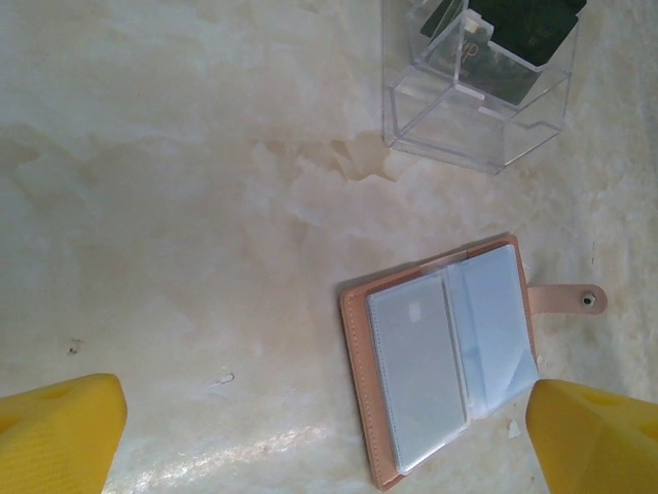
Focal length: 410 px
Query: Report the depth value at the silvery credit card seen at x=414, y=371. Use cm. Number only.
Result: 21.4
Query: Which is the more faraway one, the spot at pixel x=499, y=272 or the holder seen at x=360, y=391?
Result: spot at pixel x=499, y=272
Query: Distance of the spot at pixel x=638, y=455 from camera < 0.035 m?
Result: no
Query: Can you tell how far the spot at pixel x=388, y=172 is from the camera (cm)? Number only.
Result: 22.2
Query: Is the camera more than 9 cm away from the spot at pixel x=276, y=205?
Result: yes
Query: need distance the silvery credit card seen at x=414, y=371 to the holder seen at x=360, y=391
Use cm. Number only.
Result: 3.6
